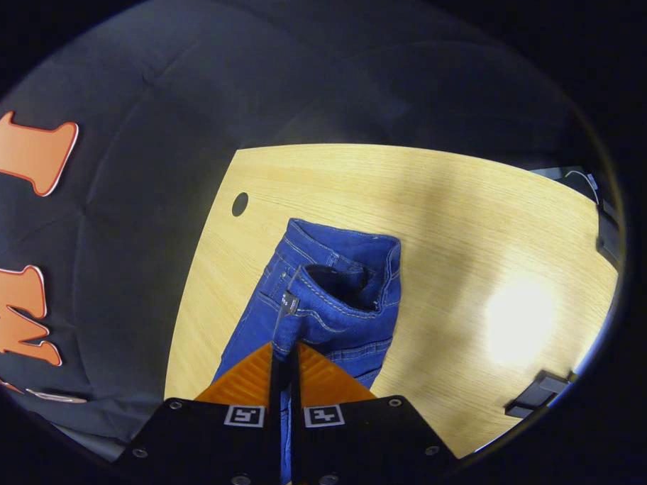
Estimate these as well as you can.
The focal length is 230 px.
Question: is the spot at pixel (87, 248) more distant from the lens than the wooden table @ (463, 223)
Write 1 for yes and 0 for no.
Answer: 1

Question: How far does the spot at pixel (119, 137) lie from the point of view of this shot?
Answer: 27cm.

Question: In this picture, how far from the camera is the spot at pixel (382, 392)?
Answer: It's roughly 19cm from the lens.

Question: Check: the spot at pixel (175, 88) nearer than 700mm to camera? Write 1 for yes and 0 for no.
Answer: 1

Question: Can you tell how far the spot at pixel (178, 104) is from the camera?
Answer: 34cm from the camera.

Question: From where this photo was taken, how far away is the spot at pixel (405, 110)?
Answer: Estimated at 56cm.

